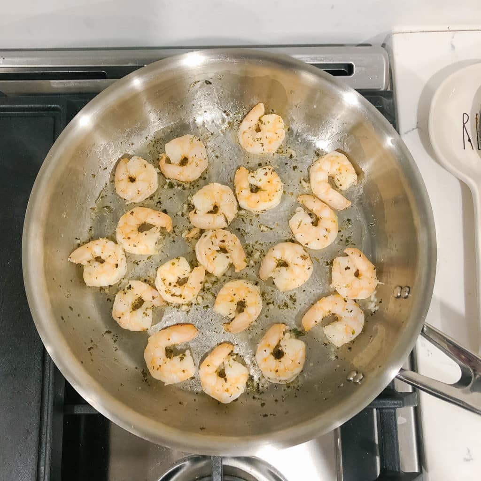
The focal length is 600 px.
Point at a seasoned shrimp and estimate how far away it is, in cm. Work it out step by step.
Position in the image: (342, 316)
Endpoints: (307, 311), (363, 325)
Size in the image = √((363 - 307)² + (325 - 311)²) = 58 px
Physical size ≈ 4.6 cm
Depth = focal length · physical size / size in the image = 600 · 4.6 / 58 = 47.6 cm
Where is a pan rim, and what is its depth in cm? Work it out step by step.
Position in the image: (149, 423)
Endpoints: (36, 328), (432, 229)
Size in the image = √((432 - 36)² + (328 - 229)²) = 408 px
Physical size ≈ 29.1 cm
Depth = focal length · physical size / size in the image = 600 · 29.1 / 408 = 42.8 cm
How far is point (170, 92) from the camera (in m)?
0.477
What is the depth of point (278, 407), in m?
0.470
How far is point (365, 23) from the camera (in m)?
0.475
